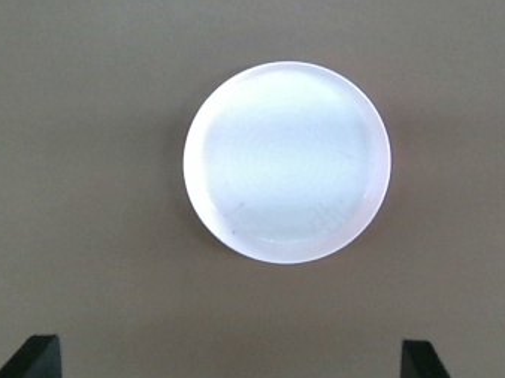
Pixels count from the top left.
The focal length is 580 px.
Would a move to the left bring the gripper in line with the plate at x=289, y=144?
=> no
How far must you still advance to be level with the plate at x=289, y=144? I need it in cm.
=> 36.5 centimetres
